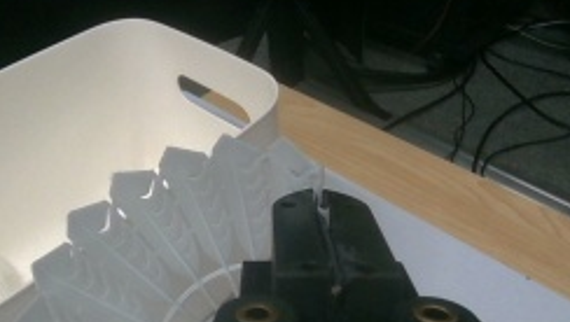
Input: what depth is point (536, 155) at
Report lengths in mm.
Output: roughly 1414 millimeters
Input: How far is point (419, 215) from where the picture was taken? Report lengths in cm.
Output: roughly 45.4 centimeters
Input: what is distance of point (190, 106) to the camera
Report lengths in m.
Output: roughly 0.412 meters
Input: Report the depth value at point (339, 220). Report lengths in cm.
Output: roughly 9.8 centimeters
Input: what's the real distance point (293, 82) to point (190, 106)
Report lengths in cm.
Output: roughly 133.6 centimeters
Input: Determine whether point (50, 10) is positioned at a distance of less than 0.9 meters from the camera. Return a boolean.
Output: false
